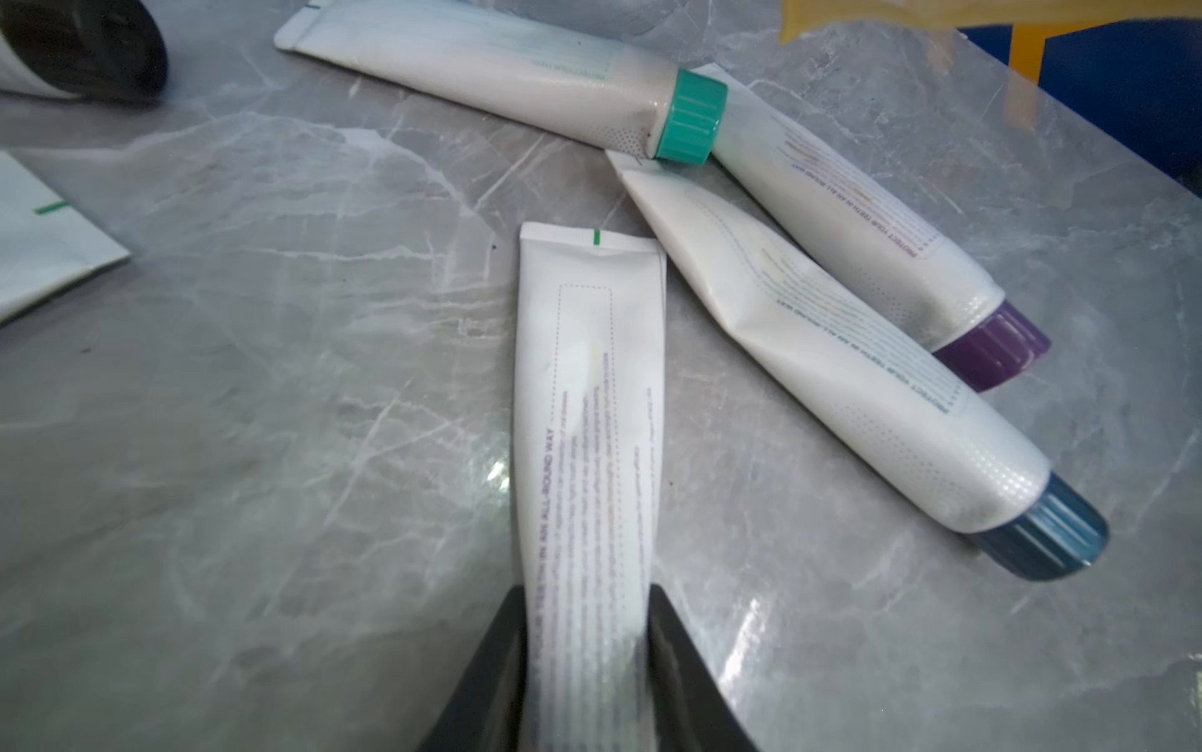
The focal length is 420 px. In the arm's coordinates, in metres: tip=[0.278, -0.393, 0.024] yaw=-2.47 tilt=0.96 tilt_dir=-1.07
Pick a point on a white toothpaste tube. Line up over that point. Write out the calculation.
White toothpaste tube: at (589, 417)
Where the gripper would land: (588, 607)
Gap right in the picture ≈ -0.001 m
Gap up in the picture ≈ 0.040 m
Picture right, in the arm's axes = (cos(yaw), sin(yaw)) = (cos(-2.47), sin(-2.47)) = (-0.783, -0.622)
Picture up, in the arm's axes = (-sin(yaw), cos(yaw)) = (0.622, -0.783)
Move = gap right * picture right + gap up * picture up = -0.001 * (-0.783, -0.622) + 0.040 * (0.622, -0.783) = (0.026, -0.031) m
Goal = tip + move = (0.278, -0.393) + (0.026, -0.031) = (0.304, -0.424) m
Distance to move = sqrt(0.026^2 + (-0.031)^2) = 0.040 m
Lined up to begin with (within 0.02 m)? 0.040 >= 0.02, so no
